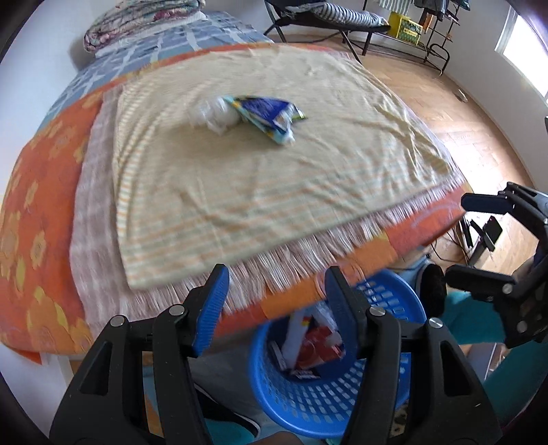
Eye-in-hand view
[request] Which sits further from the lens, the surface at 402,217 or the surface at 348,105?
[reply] surface at 348,105
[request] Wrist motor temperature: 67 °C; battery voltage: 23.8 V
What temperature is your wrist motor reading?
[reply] My wrist motor is reading 67 °C.
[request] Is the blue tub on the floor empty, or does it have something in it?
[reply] The blue tub has some things in it.
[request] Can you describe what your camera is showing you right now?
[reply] I see a broad surface covered by a cream cloth with a patterned orange border, two small crumpled items lying on it, a blue tub on the speckled floor nearby, and black gripper parts in the foreground.
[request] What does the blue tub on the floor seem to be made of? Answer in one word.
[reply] Plastic
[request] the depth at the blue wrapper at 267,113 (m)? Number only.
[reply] 0.226
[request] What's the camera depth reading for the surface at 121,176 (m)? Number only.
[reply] 0.214
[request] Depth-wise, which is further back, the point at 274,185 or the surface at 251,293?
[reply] point at 274,185
